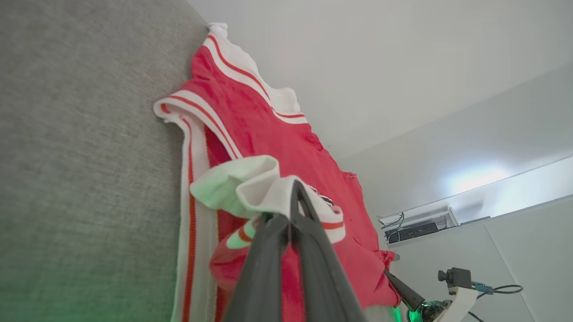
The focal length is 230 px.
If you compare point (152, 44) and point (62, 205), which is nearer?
point (62, 205)

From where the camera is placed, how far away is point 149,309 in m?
0.087

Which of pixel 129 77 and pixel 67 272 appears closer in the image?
pixel 67 272

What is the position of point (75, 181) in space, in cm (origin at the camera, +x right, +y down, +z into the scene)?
(-7.8, 0.7, 8.2)

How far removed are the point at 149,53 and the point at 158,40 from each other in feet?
0.055

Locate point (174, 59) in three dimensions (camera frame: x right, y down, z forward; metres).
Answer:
(-0.073, -0.066, 0.144)

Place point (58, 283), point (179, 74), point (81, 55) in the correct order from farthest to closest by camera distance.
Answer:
point (179, 74) > point (81, 55) > point (58, 283)

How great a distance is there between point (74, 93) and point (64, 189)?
1.65 inches

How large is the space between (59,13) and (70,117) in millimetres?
56

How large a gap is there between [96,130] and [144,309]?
0.243 ft

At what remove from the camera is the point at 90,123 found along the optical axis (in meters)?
0.092

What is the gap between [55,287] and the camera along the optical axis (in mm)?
68

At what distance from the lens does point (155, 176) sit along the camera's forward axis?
106 millimetres

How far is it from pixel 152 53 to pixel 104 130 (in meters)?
0.063

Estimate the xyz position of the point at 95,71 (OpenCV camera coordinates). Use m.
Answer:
(-0.089, -0.042, 0.102)

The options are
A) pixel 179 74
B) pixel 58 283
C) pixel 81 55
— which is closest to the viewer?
pixel 58 283

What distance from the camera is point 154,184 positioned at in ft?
0.341

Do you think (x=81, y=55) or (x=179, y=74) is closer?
(x=81, y=55)

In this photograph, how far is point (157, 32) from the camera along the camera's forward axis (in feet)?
0.467

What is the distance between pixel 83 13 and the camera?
0.107 metres

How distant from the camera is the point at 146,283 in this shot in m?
0.089

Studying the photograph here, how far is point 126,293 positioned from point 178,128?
0.264 feet

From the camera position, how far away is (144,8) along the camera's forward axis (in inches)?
5.58
